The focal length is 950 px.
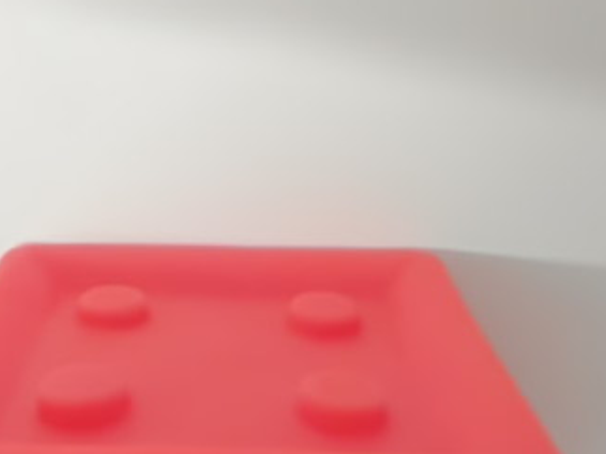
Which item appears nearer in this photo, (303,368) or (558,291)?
(303,368)

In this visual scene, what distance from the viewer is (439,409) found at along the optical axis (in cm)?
8.4

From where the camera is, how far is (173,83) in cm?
11.1

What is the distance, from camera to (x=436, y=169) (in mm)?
117

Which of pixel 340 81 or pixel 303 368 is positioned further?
pixel 340 81

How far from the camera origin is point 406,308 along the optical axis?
105 millimetres

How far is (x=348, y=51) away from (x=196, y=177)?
0.023 m

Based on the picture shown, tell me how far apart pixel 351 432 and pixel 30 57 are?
2.34 inches

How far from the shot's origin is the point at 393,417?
0.082 meters

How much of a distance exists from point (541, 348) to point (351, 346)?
0.038m

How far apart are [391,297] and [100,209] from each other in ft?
0.120

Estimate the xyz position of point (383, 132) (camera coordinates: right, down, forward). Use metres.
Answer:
(0.010, -0.011, 0.115)

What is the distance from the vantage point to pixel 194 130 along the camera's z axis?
4.45 inches

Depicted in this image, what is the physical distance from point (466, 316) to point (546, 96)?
3.0 cm

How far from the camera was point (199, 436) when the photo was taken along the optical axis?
7.7 cm

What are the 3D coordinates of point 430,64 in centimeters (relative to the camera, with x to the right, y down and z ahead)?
(1.5, -1.9, 11.3)

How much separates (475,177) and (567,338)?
0.025 meters

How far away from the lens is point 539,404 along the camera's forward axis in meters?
0.126

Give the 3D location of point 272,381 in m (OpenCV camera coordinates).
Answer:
(-0.003, 0.014, 0.087)

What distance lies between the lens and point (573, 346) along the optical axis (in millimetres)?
124

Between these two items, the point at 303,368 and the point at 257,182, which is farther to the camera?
the point at 257,182
